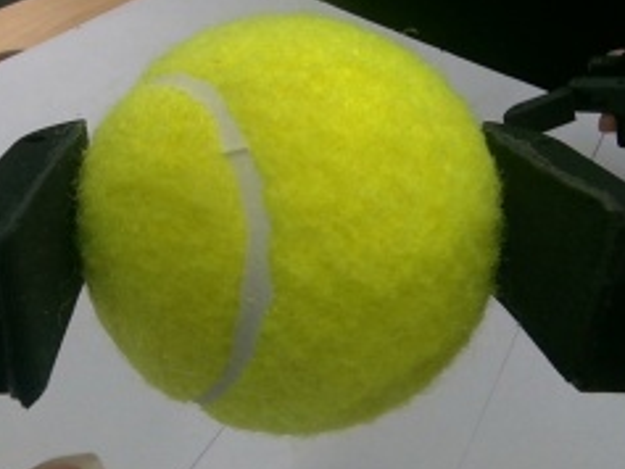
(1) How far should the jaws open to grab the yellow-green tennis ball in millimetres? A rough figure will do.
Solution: 69 millimetres.
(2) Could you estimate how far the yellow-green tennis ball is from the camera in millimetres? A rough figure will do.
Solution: 81 millimetres.
